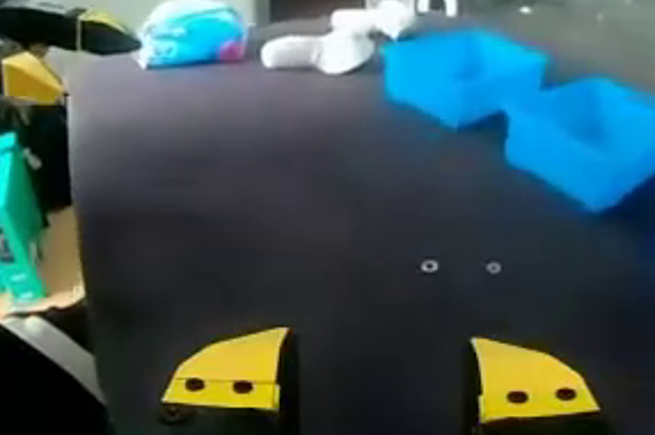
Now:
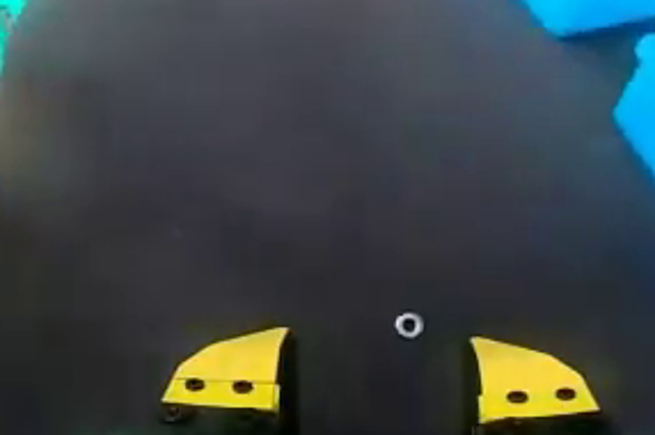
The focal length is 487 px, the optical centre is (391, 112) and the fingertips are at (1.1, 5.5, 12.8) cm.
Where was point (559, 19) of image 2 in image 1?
[455, 116]
